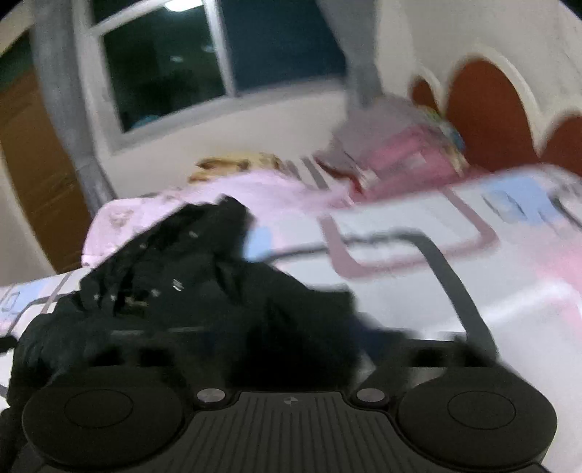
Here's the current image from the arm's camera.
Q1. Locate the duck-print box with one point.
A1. No duck-print box in view, so I can't say.

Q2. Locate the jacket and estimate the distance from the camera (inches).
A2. x=189, y=283, 12 in

